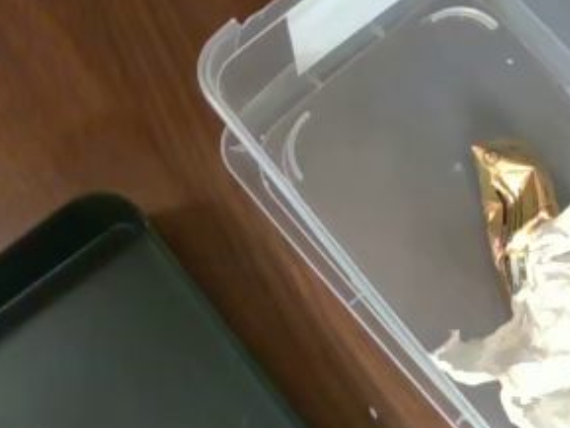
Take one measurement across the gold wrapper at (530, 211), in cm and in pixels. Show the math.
Real size ≈ 4.0 cm
Opposite edges: (485, 221), (556, 206)
Apparent size = √((556 - 485)² + (221 - 206)²) = 73 px
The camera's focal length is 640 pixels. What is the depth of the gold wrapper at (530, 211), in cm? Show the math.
Distance = focal length × real size / apparent size = 640 × 4.0 / 73 = 35.1 cm
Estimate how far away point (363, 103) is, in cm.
36.5
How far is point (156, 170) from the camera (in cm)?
35.4
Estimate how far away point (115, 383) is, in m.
0.335
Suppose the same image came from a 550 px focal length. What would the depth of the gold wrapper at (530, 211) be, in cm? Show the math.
Distance = focal length × real size / apparent size = 550 × 4.0 / 73 = 30.1 cm
